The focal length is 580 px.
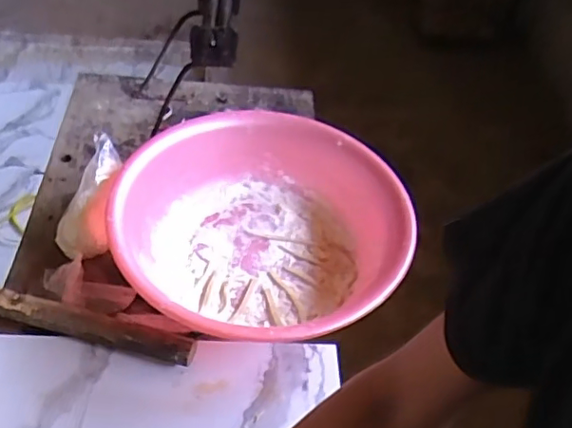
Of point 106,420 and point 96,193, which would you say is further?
point 96,193

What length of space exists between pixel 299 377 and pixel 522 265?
0.48 meters

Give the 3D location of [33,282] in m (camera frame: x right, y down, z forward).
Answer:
(-0.363, 0.098, 0.820)

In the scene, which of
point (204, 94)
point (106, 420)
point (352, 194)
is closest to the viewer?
point (106, 420)

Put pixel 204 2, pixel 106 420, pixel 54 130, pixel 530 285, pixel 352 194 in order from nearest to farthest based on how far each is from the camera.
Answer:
pixel 530 285 → pixel 106 420 → pixel 352 194 → pixel 204 2 → pixel 54 130

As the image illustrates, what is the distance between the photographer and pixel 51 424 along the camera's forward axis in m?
0.67

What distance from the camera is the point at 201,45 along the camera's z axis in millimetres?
886

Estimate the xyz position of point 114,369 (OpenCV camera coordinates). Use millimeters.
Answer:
(-217, 197, 724)

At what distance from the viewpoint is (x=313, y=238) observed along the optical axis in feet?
3.06

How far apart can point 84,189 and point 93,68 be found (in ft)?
5.76

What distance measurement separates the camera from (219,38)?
2.875ft

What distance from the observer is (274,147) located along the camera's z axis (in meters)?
0.97

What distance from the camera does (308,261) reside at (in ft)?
2.95

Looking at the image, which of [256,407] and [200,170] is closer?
[256,407]

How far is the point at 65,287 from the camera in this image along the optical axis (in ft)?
2.60

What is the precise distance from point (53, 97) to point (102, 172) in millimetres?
1758

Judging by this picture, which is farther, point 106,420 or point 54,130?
point 54,130

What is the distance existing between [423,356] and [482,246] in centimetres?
10.3

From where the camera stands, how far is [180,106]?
1.13 m

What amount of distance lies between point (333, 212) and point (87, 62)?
182.4 cm

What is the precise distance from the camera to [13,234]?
1.92m

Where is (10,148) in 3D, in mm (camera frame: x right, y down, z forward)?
(-1075, -256, 2236)

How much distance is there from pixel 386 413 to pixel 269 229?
51.2 centimetres
